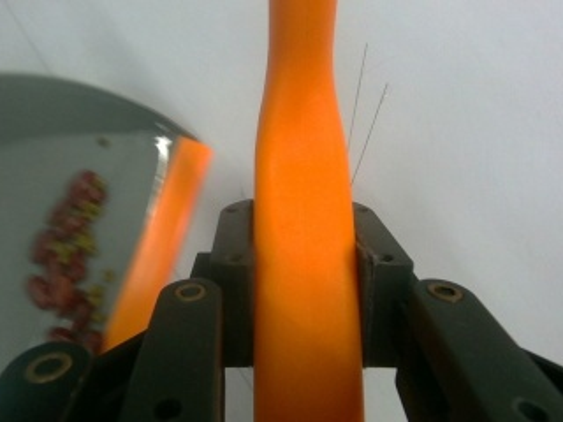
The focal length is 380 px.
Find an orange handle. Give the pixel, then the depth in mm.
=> [301, 176], 91 mm
